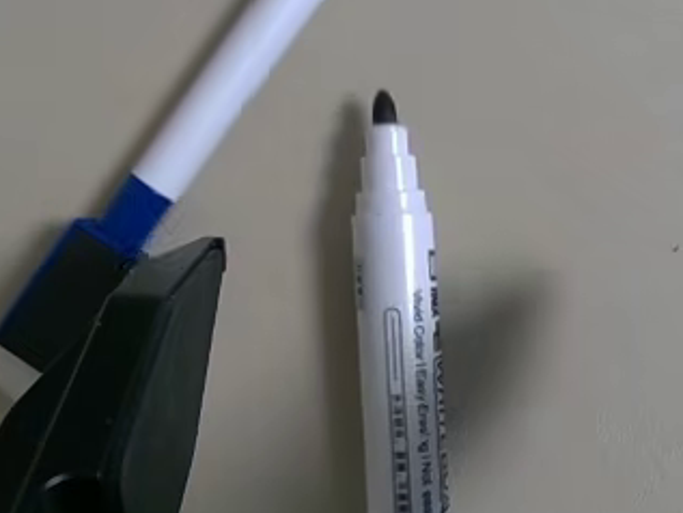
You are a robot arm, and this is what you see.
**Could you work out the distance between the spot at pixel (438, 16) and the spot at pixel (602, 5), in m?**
It's about 0.029 m.

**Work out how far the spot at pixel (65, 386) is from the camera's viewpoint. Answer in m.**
It's roughly 0.089 m from the lens.

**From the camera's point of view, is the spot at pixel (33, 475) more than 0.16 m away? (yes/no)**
No.

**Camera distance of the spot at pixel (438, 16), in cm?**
It's roughly 14.5 cm from the lens.

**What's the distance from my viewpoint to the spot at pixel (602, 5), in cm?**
It's about 14.4 cm away.

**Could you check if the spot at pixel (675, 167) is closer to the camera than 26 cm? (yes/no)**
Yes.

